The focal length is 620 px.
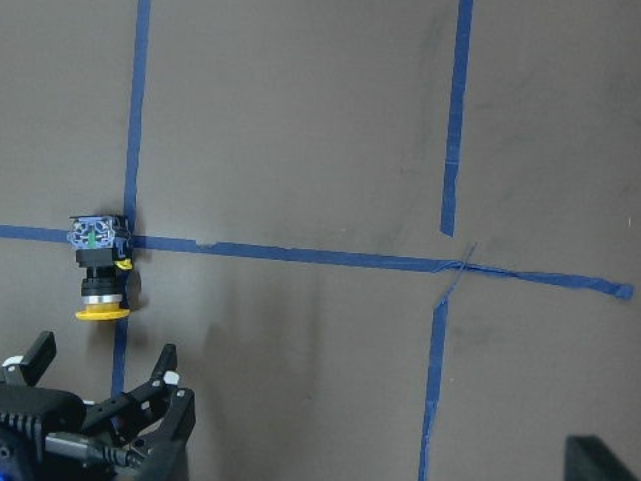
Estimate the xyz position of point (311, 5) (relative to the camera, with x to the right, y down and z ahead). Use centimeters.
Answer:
(-0.7, -17.4, 45.7)

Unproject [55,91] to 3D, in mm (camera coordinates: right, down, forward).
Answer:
(-206, -116, 480)

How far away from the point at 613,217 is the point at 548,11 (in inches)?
6.13

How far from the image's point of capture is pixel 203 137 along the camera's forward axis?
0.471 metres

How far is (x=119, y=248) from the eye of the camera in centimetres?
46.2

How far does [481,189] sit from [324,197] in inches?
4.56

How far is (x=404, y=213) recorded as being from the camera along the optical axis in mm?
459

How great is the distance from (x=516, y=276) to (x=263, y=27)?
26.3 centimetres

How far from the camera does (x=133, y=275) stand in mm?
483

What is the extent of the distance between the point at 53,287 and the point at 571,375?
1.313ft

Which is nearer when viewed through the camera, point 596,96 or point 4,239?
point 596,96

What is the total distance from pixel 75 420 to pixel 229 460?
18.5 centimetres

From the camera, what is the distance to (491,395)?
18.10 inches

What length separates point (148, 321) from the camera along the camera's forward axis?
1.588ft

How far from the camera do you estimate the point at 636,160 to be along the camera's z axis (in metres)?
0.440

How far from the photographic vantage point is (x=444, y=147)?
45.3cm

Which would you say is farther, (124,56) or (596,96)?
(124,56)

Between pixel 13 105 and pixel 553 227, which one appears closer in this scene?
pixel 553 227

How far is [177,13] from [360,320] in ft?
0.885

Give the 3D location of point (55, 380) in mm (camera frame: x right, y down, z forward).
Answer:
(-211, 111, 495)

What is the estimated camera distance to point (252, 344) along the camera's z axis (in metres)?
0.476
